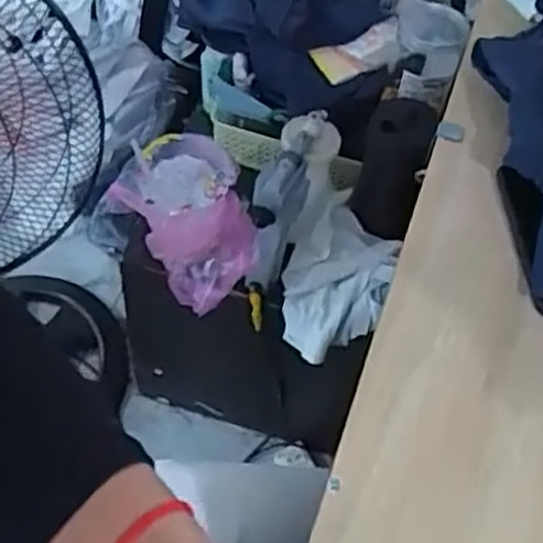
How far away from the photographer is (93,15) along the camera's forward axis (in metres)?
1.373

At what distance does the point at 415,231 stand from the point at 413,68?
41.3 cm

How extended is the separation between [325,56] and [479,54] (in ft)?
1.096

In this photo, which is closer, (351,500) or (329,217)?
(351,500)

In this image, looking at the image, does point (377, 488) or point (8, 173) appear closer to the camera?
point (377, 488)

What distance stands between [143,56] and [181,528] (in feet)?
3.973

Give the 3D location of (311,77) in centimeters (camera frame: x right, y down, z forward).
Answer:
(5.5, -27.4, 105.5)

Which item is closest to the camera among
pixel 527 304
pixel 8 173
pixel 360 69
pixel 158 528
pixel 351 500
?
pixel 158 528

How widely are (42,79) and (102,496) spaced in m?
0.570

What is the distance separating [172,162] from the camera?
3.255 feet

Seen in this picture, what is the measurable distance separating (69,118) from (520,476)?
0.569m

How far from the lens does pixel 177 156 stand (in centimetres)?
98.8

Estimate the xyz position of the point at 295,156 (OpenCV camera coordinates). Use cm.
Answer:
(2.9, -14.0, 91.3)

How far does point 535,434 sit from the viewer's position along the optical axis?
552mm

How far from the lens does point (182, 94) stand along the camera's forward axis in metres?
1.487

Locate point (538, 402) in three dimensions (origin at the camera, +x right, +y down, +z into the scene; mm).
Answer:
(193, 93, 565)

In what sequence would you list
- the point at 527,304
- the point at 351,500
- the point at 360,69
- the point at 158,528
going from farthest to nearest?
the point at 360,69 → the point at 527,304 → the point at 351,500 → the point at 158,528

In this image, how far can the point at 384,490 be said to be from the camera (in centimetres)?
51.8

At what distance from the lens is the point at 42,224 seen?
3.007 ft

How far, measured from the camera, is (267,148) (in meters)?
1.088

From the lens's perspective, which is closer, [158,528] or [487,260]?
[158,528]

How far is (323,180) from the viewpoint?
99.4cm

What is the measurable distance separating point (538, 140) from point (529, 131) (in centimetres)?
1.6
